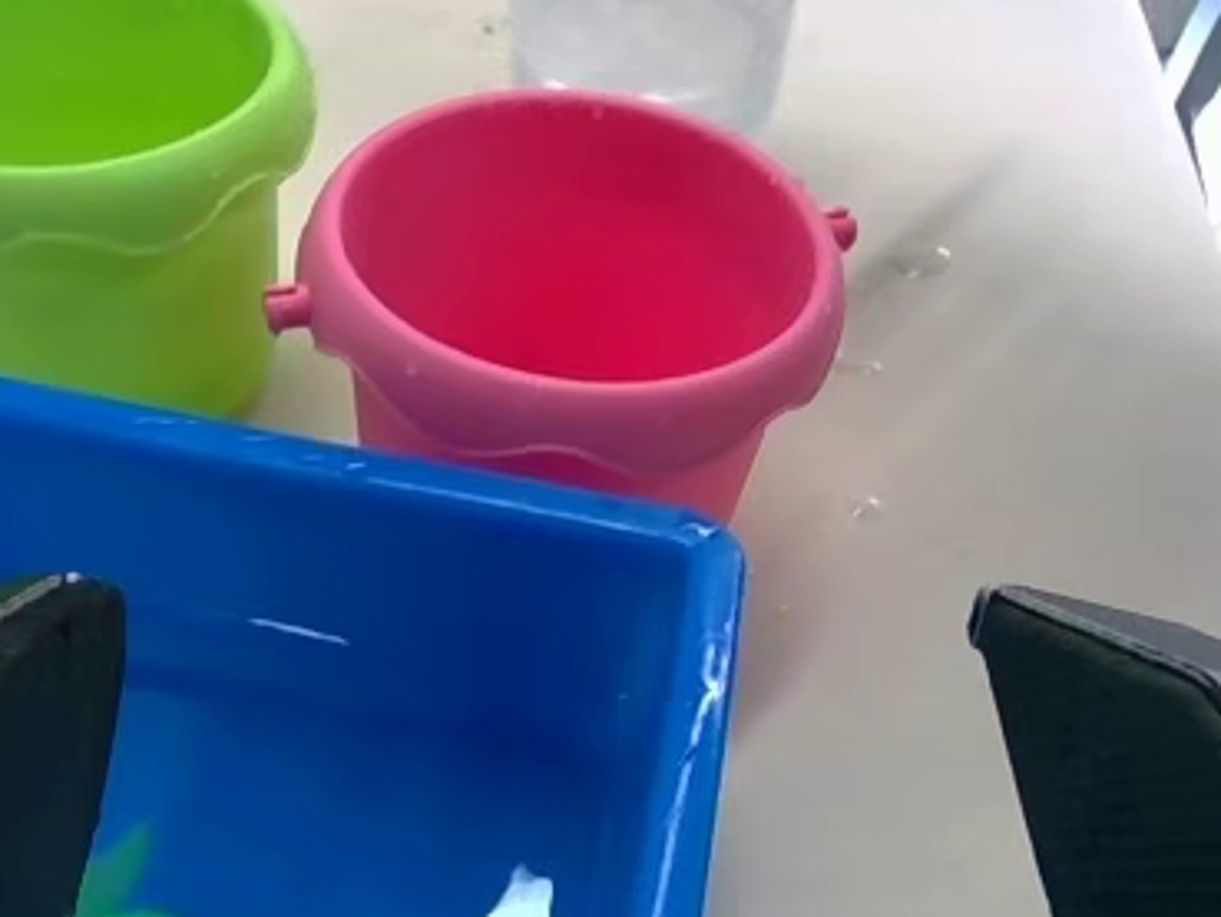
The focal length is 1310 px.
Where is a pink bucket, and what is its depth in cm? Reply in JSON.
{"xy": [567, 286], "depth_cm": 31.5}
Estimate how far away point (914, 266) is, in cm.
42.7
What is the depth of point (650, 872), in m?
0.186
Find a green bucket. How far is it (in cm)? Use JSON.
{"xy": [110, 236], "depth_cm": 26.9}
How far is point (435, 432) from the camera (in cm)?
23.9
